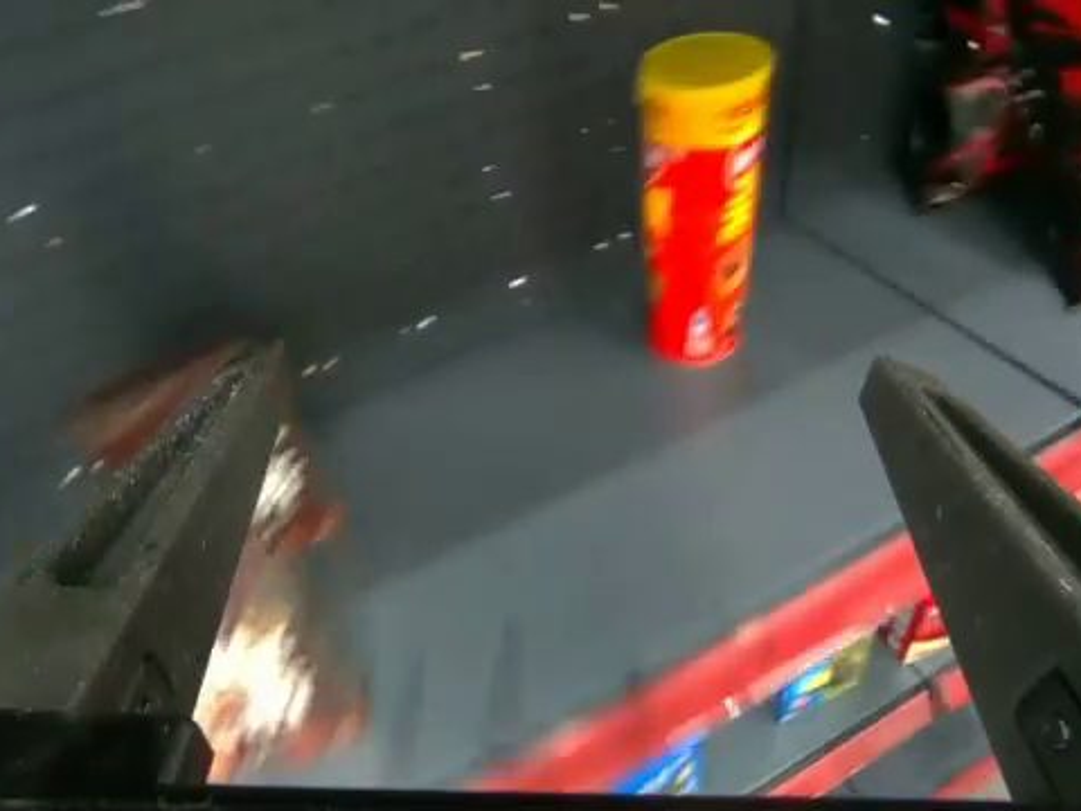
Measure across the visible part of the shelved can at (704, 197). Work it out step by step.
Actual size ≈ 6.5 cm
Edges: (644, 192), (756, 203)
Size in pixels = sqrt((756 - 644)^2 + (203 - 192)^2) = 113 px
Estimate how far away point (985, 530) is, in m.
0.09
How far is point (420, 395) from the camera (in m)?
0.53
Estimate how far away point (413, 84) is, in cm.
41.2
